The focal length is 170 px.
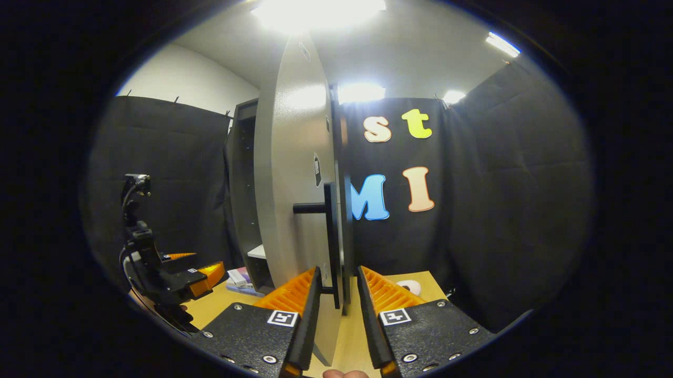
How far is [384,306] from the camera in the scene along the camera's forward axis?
0.250 feet

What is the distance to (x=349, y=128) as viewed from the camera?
1.133m

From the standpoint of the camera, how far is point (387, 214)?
948mm

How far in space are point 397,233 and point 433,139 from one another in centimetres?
75.9

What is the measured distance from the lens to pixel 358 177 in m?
1.029

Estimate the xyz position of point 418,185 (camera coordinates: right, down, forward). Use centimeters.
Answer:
(50.4, -5.6, 94.6)

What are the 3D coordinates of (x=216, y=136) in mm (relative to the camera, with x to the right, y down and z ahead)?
(-899, -481, 937)

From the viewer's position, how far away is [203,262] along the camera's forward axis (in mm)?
736

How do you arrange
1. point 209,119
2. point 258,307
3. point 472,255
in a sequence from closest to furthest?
point 258,307 < point 472,255 < point 209,119

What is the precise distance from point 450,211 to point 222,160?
1.600 meters

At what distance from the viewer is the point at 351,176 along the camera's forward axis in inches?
41.04

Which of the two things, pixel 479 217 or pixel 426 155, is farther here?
pixel 426 155

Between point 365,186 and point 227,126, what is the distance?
1183 mm

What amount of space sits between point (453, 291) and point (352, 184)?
109.4 centimetres

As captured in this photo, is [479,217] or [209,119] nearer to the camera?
[479,217]

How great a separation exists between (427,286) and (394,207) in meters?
0.557

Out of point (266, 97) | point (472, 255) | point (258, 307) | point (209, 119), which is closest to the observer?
point (258, 307)

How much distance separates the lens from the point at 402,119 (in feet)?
3.376

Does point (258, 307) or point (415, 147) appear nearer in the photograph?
point (258, 307)

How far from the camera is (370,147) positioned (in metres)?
1.058

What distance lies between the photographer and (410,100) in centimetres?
103.0

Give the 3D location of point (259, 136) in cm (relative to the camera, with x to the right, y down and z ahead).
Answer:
(-6.3, -5.3, 11.9)

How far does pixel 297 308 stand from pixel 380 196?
94.1 centimetres
